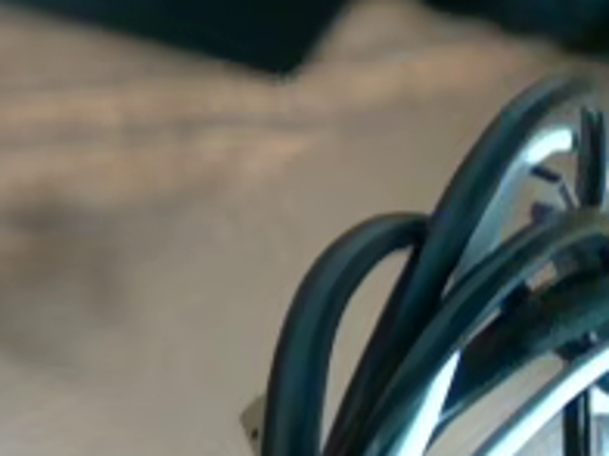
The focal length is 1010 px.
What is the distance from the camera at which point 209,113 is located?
11.54 inches

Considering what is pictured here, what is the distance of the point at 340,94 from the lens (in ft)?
1.080

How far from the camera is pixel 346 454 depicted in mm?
94

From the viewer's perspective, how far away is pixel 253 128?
0.997ft

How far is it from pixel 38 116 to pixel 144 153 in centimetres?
3.2

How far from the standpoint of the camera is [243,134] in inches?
11.88

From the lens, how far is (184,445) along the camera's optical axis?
0.924ft

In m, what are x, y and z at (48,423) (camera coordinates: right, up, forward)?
(-0.065, -0.049, 0.254)

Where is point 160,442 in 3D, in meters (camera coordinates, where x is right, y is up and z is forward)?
(-0.040, -0.059, 0.276)

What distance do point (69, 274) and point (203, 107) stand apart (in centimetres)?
6.4

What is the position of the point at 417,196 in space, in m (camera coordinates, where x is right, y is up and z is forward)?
(0.039, 0.011, 0.352)

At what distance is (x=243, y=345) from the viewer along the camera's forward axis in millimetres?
298

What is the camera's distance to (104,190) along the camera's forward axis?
0.881 feet

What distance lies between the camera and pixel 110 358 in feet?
0.878
